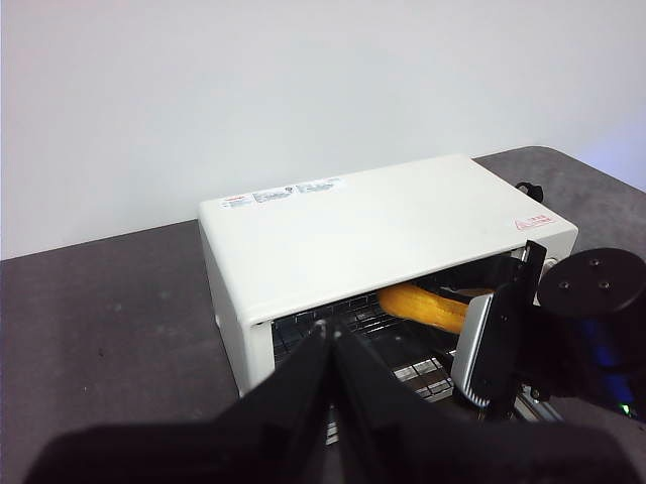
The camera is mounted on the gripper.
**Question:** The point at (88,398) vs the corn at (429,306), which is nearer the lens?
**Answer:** The corn at (429,306).

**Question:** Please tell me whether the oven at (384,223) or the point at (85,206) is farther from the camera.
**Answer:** The point at (85,206).

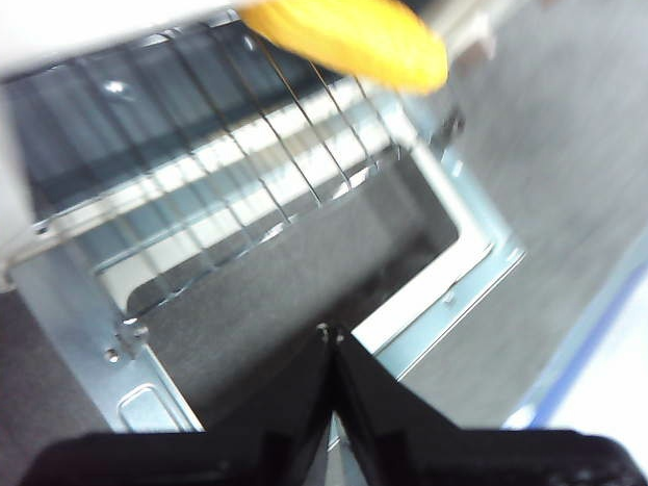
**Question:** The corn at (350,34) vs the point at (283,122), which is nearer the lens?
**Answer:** The corn at (350,34).

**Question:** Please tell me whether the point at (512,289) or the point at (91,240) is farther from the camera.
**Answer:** The point at (512,289).

